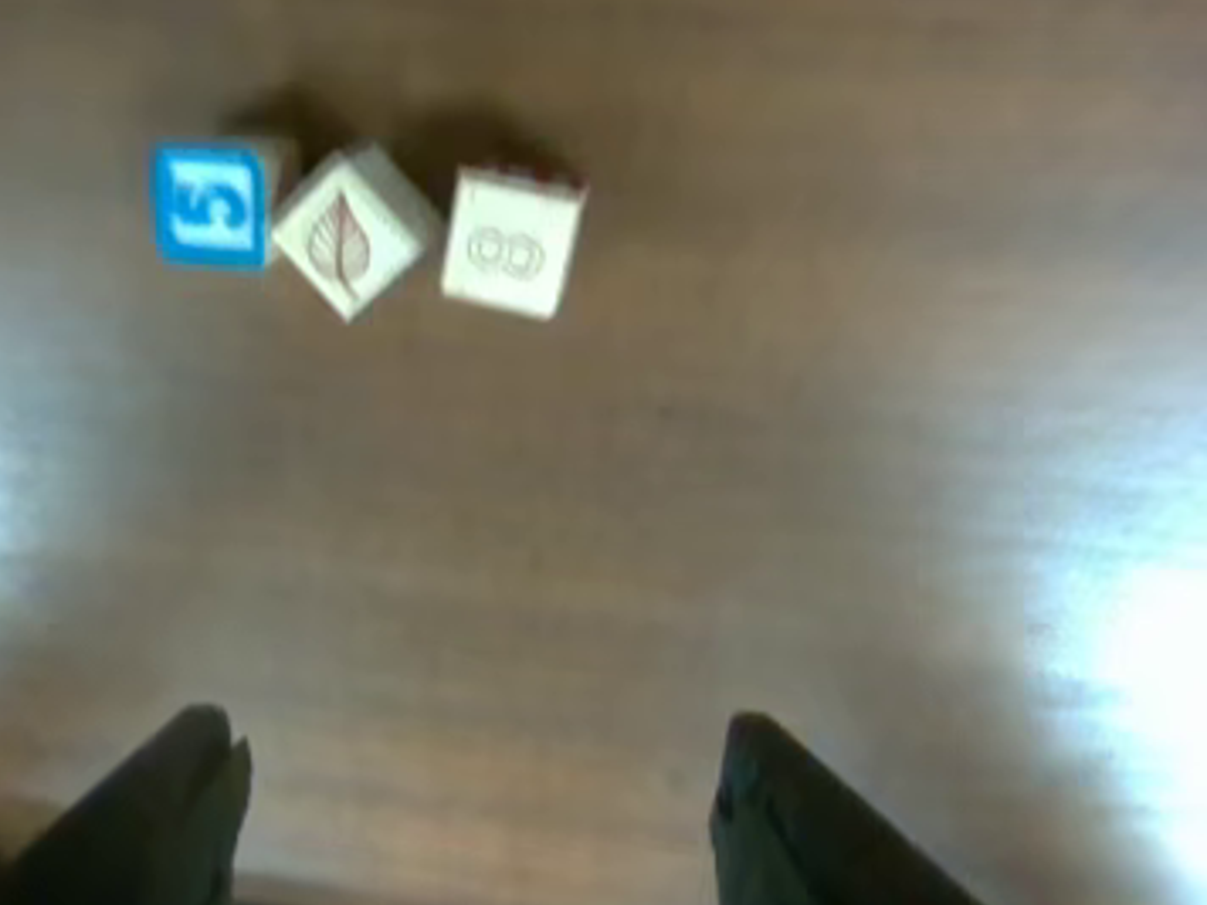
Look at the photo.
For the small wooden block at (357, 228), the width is 38 mm.
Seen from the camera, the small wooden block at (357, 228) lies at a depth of 296 mm.
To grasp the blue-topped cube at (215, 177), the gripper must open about 33 mm.
